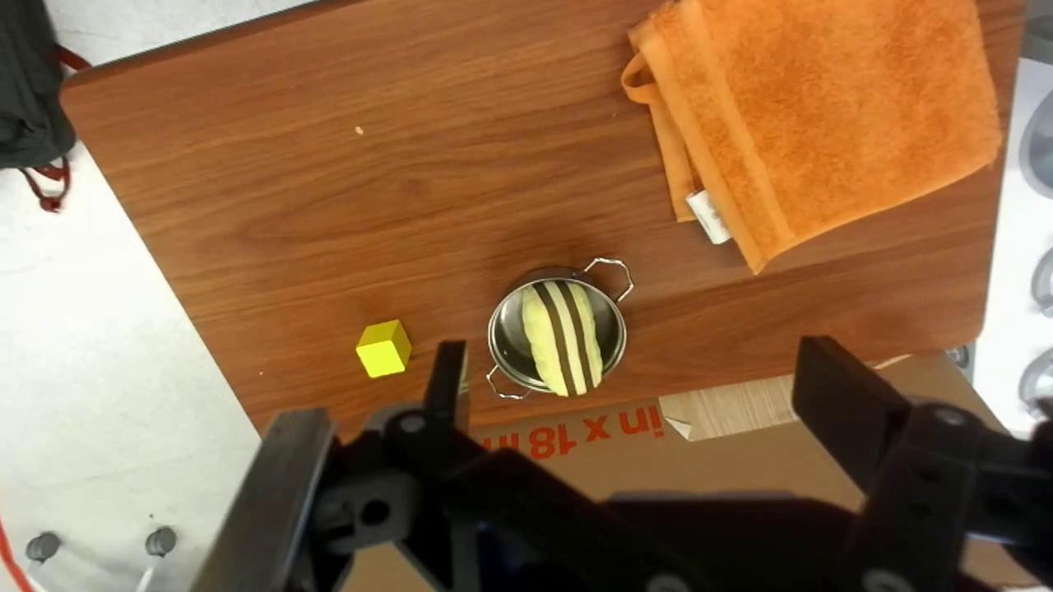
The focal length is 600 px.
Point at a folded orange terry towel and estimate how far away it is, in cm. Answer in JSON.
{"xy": [831, 106], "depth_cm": 35.8}
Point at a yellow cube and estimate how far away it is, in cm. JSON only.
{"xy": [384, 349], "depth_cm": 45.3}
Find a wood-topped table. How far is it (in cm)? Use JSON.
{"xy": [395, 205], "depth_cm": 42.5}
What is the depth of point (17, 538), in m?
1.713
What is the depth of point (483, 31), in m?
0.358
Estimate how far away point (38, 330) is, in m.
1.343
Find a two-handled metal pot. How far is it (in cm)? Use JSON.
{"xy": [507, 326], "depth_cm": 46.3}
